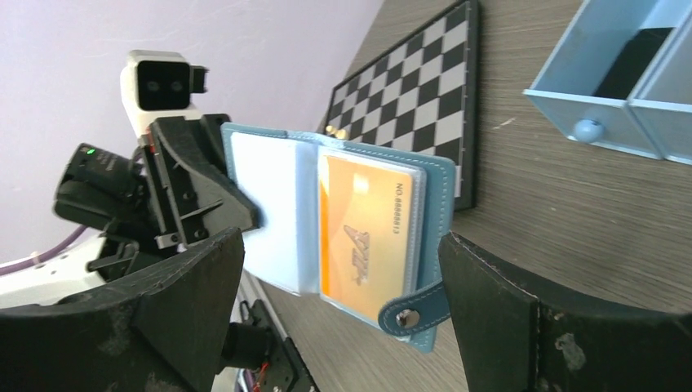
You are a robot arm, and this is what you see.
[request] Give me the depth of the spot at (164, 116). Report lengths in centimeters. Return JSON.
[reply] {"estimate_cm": 28.5}
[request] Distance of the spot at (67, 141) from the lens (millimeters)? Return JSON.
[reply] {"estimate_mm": 602}
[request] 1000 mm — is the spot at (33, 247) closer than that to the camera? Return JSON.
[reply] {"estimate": true}
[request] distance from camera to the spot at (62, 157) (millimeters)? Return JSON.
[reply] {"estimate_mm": 604}
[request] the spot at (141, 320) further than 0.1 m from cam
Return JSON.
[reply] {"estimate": false}
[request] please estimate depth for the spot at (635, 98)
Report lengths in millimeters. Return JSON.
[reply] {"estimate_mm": 209}
